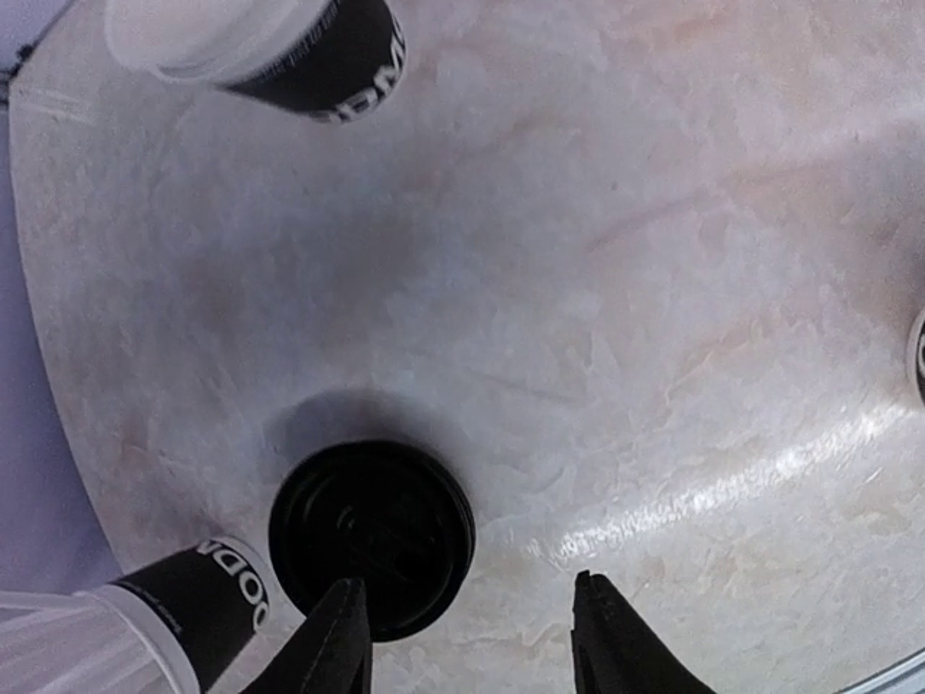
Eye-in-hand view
Is the lid @ (372, 538) positioned to the left or right of the gripper in this frame? Answer in JSON. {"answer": "left"}
What's the remaining forward stroke to the lid @ (372, 538)? Measure in cm. A rough figure will do. Answer in JSON. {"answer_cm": 11}
